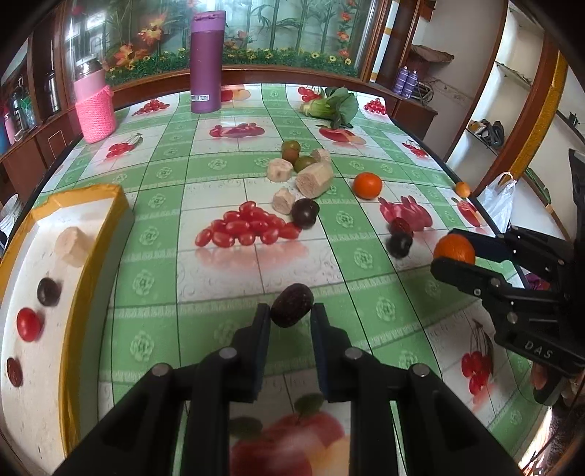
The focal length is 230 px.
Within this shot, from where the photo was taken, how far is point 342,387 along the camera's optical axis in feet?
0.217

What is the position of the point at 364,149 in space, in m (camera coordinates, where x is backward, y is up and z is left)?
(-0.342, 0.177, -0.130)

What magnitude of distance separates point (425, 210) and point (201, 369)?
31.5 centimetres

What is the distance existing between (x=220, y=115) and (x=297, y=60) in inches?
39.46

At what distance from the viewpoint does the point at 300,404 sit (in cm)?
12.0

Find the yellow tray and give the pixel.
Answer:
(91,234)

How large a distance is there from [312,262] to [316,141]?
0.754 feet

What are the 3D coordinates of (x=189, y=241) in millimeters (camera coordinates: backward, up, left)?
(-182, 10, 86)

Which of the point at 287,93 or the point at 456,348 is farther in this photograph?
the point at 287,93

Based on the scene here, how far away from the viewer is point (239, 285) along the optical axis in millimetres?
166

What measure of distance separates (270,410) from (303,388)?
0.027 meters

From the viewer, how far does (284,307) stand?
0.393 feet

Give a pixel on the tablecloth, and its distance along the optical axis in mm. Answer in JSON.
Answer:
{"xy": [219, 271], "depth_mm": 170}

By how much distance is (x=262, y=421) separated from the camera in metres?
0.110

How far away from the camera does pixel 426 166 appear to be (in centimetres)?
36.4

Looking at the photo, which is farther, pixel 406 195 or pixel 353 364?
pixel 406 195

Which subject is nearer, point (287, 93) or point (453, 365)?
point (453, 365)

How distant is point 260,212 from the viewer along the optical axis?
212 mm

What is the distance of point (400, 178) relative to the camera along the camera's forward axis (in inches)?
12.08

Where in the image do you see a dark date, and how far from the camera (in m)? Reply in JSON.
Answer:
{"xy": [291, 304], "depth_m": 0.120}
